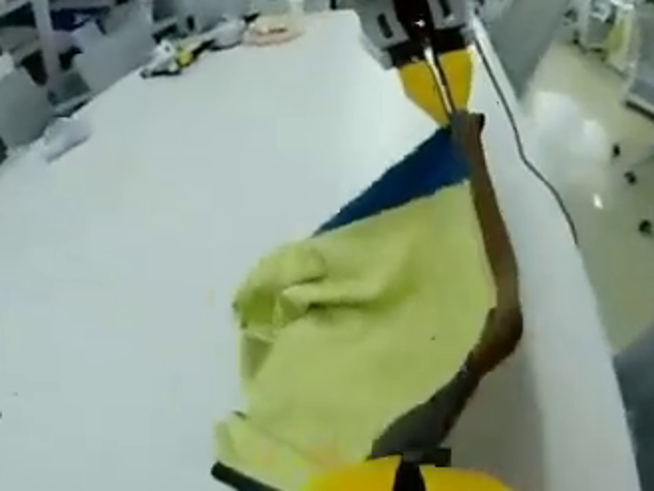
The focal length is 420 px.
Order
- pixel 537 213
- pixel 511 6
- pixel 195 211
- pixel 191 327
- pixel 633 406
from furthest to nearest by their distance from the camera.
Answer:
pixel 511 6
pixel 195 211
pixel 537 213
pixel 191 327
pixel 633 406

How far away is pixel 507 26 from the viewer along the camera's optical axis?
1.01 meters

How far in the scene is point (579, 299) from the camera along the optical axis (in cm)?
35.1

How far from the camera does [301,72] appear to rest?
0.96 m

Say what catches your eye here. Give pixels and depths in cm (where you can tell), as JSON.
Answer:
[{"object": "blue panel", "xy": [416, 185]}, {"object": "white table", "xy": [68, 356], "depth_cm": 37.4}, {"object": "yellow garment", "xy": [374, 327]}]

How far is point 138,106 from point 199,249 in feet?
2.27

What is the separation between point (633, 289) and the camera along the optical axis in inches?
52.59

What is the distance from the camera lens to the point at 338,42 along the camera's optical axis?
3.933 ft

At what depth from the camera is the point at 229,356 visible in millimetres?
349

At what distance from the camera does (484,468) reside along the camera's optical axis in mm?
250

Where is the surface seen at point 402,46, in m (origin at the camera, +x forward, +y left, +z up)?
(0.261, -0.046, 0.136)

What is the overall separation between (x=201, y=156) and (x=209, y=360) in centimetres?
41.3

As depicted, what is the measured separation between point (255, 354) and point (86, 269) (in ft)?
1.01

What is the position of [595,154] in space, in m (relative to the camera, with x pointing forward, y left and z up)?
(2.137, -1.586, 0.590)

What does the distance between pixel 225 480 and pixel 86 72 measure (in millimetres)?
1424

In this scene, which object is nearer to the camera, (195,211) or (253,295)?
(253,295)

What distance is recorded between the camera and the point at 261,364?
0.30 m
